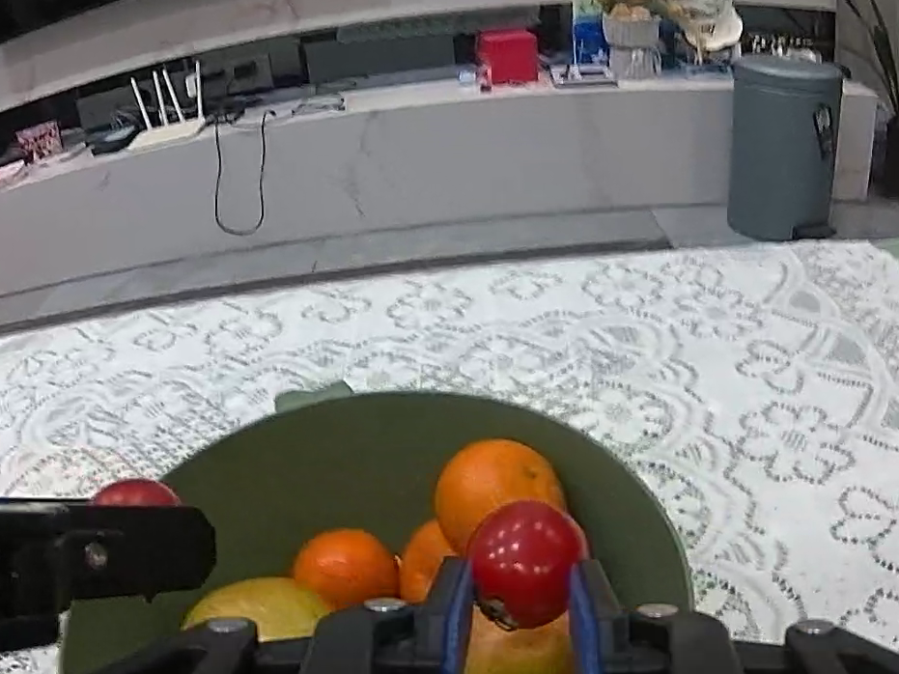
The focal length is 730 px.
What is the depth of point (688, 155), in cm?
167.1
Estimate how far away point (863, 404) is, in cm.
39.2
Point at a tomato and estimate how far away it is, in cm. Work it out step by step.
Pixel: (520, 554)
Opposite edges: (498, 624), (545, 503)
Apparent size = √((545 - 498)² + (624 - 503)²) = 130 px
Actual size ≈ 2.7 cm
Depth = focal length × actual size / apparent size = 730 × 2.7 / 130 = 15.2 cm
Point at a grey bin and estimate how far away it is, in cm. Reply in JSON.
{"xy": [783, 100], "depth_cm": 137.1}
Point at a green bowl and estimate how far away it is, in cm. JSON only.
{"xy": [338, 458], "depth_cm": 28.5}
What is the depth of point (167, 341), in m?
0.507
